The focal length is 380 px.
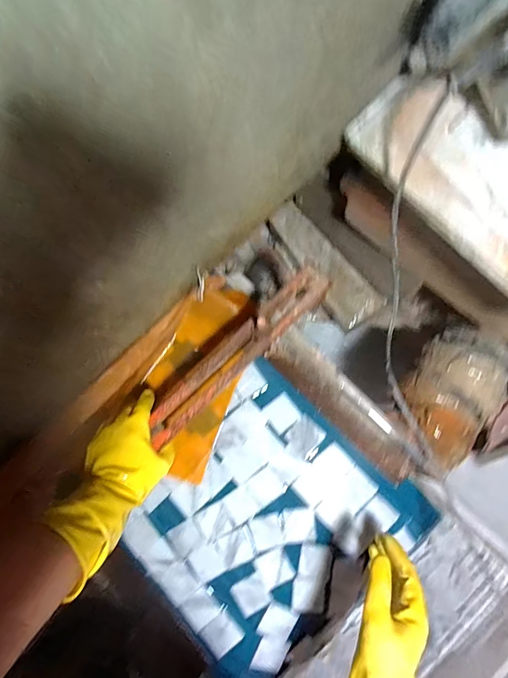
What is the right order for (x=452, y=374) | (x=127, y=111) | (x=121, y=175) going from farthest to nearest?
(x=452, y=374) > (x=121, y=175) > (x=127, y=111)

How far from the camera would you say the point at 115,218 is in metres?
0.278

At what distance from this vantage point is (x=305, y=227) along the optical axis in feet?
2.592

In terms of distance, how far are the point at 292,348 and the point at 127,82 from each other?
44.5 centimetres

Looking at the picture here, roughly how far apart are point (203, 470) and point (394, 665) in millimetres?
318

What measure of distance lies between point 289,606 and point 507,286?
498 millimetres

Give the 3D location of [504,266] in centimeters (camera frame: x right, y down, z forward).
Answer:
(25.8, -7.4, 41.5)

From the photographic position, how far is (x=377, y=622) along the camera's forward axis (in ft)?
1.283

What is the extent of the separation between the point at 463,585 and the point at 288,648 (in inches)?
19.83

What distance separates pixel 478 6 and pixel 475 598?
0.995 meters

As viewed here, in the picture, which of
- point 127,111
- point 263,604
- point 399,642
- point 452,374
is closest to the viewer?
point 127,111

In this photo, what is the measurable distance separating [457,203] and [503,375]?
0.351 m

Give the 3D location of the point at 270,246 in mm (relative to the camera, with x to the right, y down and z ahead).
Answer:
(35, -214, 906)

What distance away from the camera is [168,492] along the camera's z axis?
1.855 ft

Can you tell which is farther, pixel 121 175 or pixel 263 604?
pixel 263 604

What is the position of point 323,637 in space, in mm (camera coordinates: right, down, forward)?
(101, 442, 552)

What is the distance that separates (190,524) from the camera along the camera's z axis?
1.818ft

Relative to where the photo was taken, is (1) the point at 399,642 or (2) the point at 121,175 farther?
(1) the point at 399,642

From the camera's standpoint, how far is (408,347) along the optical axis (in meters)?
0.876

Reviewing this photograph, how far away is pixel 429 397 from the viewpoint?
636 mm

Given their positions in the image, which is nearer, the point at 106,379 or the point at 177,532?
the point at 106,379

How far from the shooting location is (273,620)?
0.530m

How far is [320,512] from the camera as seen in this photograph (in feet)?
1.824
